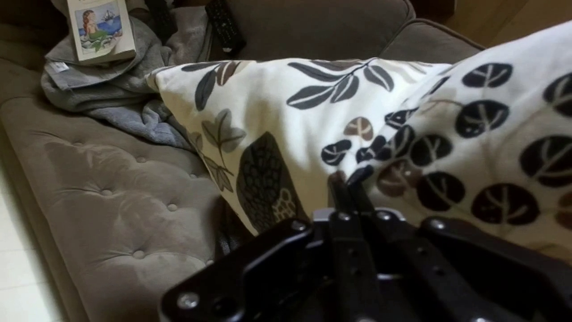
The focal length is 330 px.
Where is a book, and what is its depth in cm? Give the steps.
Position in the image: (99, 31)
Edge pixels: (71, 33), (130, 25)
Size in pixels = √((130 − 71)² + (33 − 25)²) = 60 px
True size ≈ 13.8 cm
Distance = focal length × true size ÷ size in pixels = 330 × 13.8 ÷ 60 = 75.9 cm
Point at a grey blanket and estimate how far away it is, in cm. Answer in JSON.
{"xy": [129, 107], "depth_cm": 85.9}
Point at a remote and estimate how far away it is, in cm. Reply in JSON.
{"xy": [225, 26], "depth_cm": 78.7}
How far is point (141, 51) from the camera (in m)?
0.82
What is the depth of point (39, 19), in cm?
105.1
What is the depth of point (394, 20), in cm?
67.0
